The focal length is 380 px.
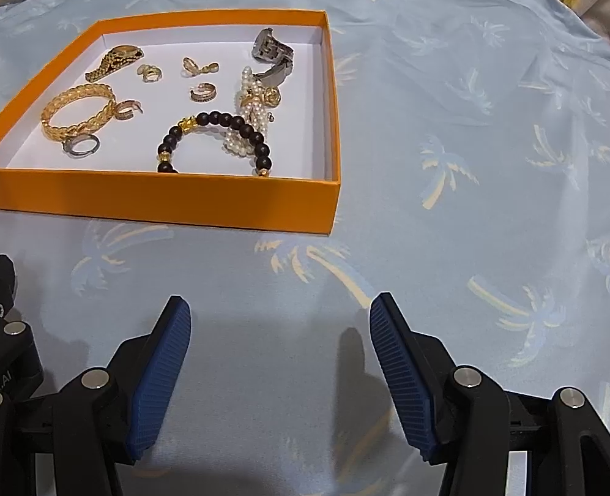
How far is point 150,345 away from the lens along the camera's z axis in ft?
0.289

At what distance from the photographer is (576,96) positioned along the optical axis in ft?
0.931

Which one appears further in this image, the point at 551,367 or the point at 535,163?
the point at 535,163

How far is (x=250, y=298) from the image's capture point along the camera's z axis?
147 millimetres

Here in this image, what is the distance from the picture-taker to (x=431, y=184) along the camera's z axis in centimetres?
19.3

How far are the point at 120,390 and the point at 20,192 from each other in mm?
142

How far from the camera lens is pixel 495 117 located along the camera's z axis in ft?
0.784

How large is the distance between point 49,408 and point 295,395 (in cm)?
8.1

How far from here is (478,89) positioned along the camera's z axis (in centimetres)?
26.1

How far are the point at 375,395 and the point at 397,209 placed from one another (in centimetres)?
9.2

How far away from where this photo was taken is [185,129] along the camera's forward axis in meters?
0.204

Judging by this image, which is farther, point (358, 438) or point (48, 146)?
point (48, 146)

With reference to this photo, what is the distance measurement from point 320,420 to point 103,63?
0.296 meters

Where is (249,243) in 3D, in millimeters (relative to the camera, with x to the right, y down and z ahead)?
(-24, -2, 163)

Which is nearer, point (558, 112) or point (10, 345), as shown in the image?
point (10, 345)

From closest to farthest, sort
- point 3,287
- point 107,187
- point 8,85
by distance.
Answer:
point 3,287
point 107,187
point 8,85

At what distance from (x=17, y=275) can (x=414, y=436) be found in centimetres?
17.4

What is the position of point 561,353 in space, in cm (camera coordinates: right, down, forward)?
(11.2, 4.8, 13.3)

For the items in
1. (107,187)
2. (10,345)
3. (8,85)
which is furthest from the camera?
(8,85)

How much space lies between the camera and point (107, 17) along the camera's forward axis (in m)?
0.308

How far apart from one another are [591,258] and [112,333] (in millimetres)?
237

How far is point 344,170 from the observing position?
19.6cm

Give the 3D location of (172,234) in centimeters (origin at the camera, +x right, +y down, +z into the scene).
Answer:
(-5.9, -0.5, 16.3)
